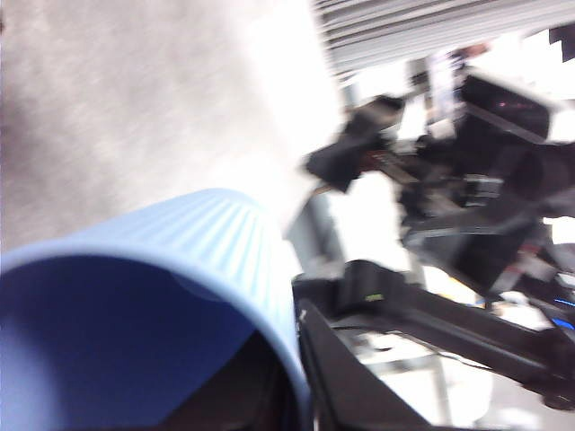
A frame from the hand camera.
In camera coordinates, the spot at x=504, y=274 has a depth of 10.4 in.
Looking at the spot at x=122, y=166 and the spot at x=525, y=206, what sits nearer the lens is the spot at x=525, y=206.
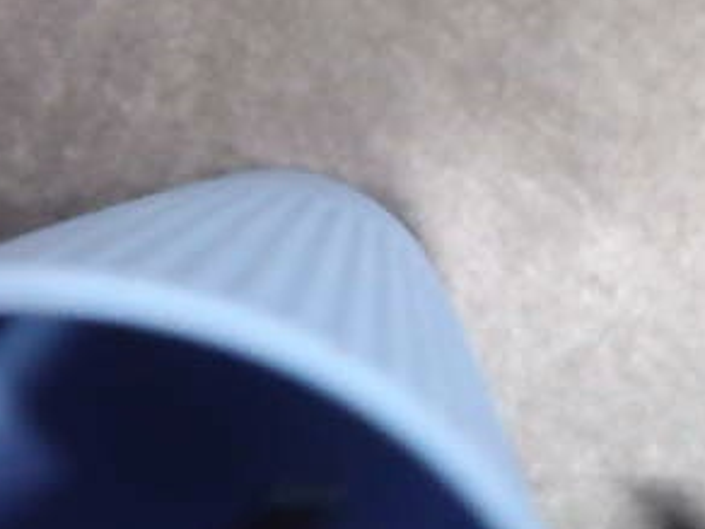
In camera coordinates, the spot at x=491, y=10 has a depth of 6.7 in.
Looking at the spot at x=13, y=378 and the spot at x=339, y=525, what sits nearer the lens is the spot at x=339, y=525.
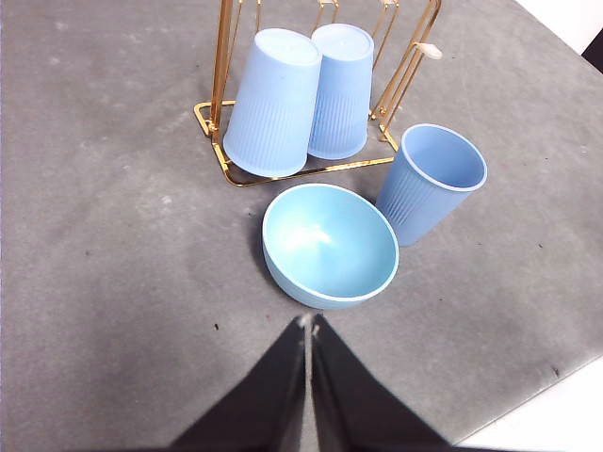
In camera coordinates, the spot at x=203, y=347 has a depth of 13.2 in.
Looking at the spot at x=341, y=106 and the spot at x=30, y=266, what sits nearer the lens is the spot at x=30, y=266.
